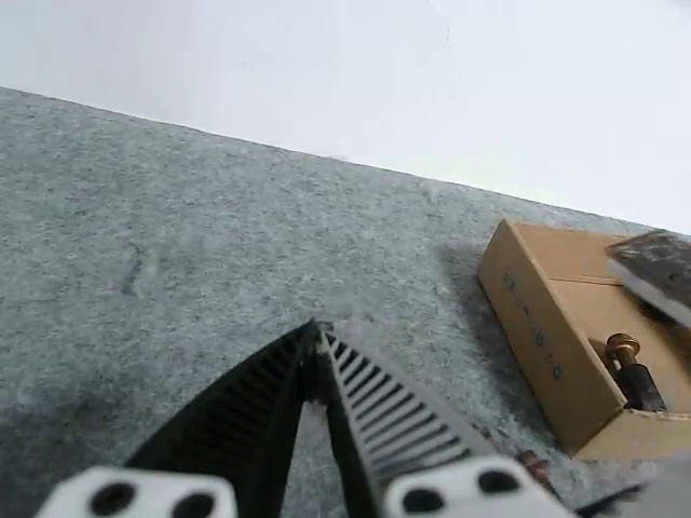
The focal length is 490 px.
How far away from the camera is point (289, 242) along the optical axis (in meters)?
0.343

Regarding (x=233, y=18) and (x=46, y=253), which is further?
(x=233, y=18)

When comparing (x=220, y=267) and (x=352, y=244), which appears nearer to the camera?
(x=220, y=267)

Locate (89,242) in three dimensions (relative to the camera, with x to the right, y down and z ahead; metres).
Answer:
(-0.156, -0.011, 0.297)

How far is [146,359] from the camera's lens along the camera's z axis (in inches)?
9.43

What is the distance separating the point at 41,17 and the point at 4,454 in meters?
0.356

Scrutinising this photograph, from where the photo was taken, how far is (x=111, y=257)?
29.2cm

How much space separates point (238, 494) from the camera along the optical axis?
74mm

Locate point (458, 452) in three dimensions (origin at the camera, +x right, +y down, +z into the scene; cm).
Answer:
(1.9, 3.2, 8.1)

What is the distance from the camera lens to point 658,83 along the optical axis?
0.421 meters

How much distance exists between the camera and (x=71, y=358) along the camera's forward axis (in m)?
0.231

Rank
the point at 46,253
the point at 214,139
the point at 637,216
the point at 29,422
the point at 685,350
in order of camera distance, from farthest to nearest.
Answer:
the point at 637,216, the point at 214,139, the point at 685,350, the point at 46,253, the point at 29,422

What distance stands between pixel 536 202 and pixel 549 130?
7.5cm

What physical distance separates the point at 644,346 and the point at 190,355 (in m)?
0.300

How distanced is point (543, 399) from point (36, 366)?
0.258m

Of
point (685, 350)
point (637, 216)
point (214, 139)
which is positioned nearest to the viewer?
point (685, 350)

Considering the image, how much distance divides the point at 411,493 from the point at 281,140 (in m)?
0.415

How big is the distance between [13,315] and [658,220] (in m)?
0.558

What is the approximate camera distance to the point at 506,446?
248 mm

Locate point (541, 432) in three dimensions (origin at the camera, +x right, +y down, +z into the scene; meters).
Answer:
(0.104, 0.091, 0.260)

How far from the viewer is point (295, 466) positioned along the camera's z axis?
21.3cm

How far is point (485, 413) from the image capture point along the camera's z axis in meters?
0.261
